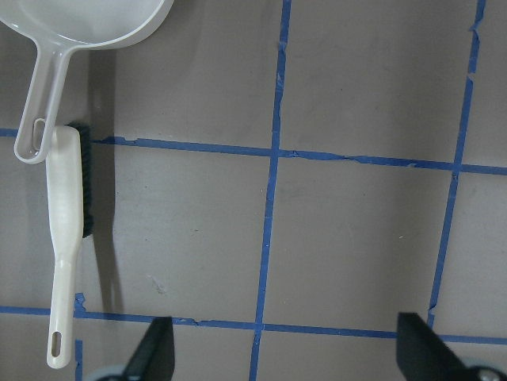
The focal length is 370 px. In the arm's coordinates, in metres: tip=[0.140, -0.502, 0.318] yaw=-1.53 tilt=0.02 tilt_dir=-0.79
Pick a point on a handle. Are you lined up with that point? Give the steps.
Handle: pixel (32, 144)
Where the gripper would land: (261, 211)
Offset right in the image ≈ -0.238 m
Offset up in the image ≈ 0.090 m
Image right, in the arm's axes = (cos(yaw), sin(yaw)) = (cos(-1.53), sin(-1.53)) = (0.041, -0.999)
Image up, in the arm's axes = (-sin(yaw), cos(yaw)) = (0.999, 0.041)
Move = offset right * image right + offset up * image up = -0.238 * (0.041, -0.999) + 0.090 * (0.999, 0.041) = (0.080, 0.241) m
Target = tip + move = (0.140, -0.502) + (0.080, 0.241) = (0.220, -0.261) m
Distance to move = sqrt(0.080^2 + 0.241^2) = 0.254 m
Lined up (within 0.02 m)? 0.254 >= 0.02, so no
